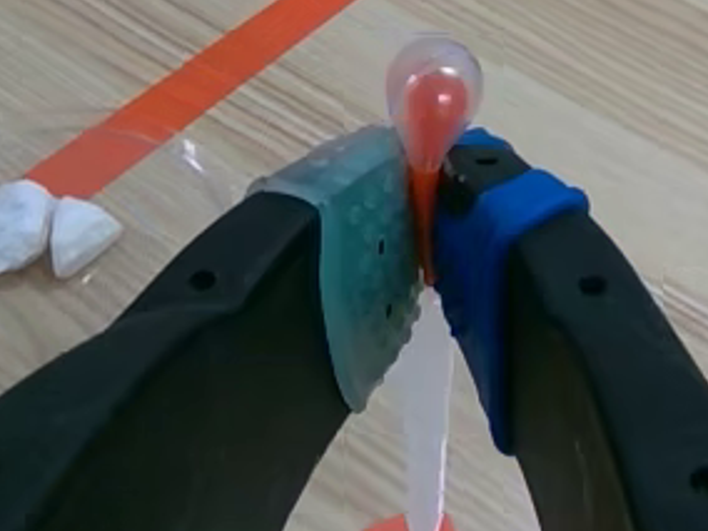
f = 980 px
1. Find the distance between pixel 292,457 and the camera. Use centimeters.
In this image, the depth of pixel 292,457 is roughly 10.4cm.
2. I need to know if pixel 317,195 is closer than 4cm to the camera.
No.
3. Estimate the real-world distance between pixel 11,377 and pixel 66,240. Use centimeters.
Taking depth into account, pixel 11,377 and pixel 66,240 are 3.6cm apart.
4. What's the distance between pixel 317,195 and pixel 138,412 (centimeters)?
In the real scene, pixel 317,195 and pixel 138,412 are separated by 3.3cm, point to point.
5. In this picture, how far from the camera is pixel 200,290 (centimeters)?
The range from the camera to pixel 200,290 is 9.2cm.
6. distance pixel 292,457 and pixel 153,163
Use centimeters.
The distance of pixel 292,457 from pixel 153,163 is about 20.5cm.
